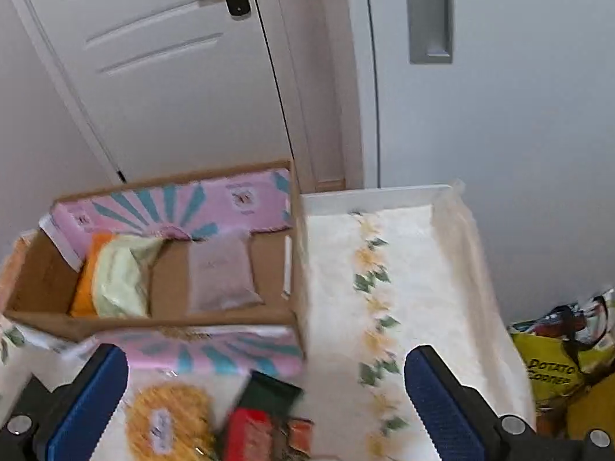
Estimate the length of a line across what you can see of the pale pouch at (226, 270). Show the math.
True size ≈ 6.6 cm
Edges: (189, 279), (250, 266)
Apparent size = √((250 − 189)² + (279 − 266)²) = 62 px
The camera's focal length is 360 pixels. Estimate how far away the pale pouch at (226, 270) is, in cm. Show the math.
Distance = focal length × true size / apparent size = 360 × 6.6 / 62 = 38.3 cm
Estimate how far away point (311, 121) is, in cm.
121.9
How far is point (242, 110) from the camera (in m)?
1.20
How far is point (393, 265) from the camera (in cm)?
36.0
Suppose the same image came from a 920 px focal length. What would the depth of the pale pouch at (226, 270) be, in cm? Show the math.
Distance = focal length × true size / apparent size = 920 × 6.6 / 62 = 97.9 cm
